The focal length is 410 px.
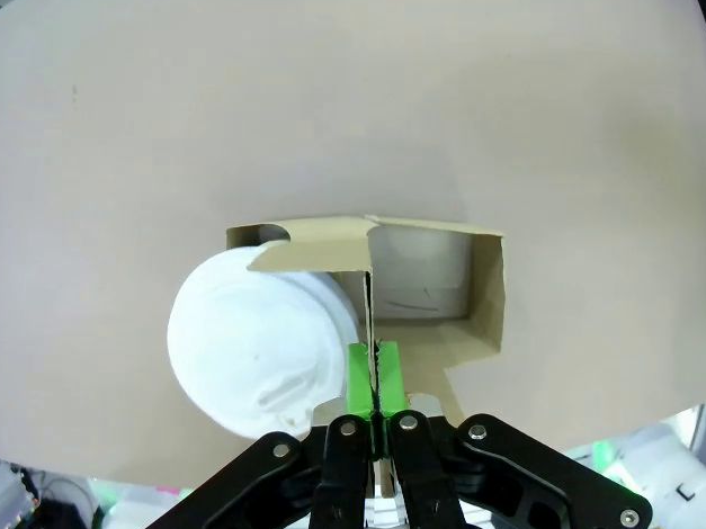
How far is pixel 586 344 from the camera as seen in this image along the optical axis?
351mm

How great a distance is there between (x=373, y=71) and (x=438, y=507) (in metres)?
0.33

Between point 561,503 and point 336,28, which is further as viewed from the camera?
point 336,28

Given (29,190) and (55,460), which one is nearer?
(29,190)

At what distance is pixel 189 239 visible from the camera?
340mm

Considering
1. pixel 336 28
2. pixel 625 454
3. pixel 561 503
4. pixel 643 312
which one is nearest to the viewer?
pixel 561 503

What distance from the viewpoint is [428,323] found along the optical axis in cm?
34.4

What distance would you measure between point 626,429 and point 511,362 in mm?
192

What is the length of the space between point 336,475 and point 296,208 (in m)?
0.27

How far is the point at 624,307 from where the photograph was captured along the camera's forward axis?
346 millimetres

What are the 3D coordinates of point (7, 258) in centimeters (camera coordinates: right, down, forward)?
(-38.9, -0.9, 34.3)

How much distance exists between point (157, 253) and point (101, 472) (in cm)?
28.5

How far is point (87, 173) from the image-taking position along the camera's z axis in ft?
1.09

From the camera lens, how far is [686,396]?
0.36 meters

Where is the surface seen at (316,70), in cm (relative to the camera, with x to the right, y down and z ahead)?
(-3.0, -16.5, 32.0)

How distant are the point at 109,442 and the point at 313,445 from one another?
0.40 m

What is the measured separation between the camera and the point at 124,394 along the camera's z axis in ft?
1.18

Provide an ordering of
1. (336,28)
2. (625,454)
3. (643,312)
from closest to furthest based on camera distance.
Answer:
(336,28), (643,312), (625,454)

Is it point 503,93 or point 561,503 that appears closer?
point 561,503

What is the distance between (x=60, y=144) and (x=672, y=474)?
1.05m

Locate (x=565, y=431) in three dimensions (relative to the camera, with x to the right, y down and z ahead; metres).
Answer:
(0.224, 0.175, 0.365)

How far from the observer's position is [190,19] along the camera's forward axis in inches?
12.28

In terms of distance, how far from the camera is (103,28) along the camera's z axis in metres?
0.31
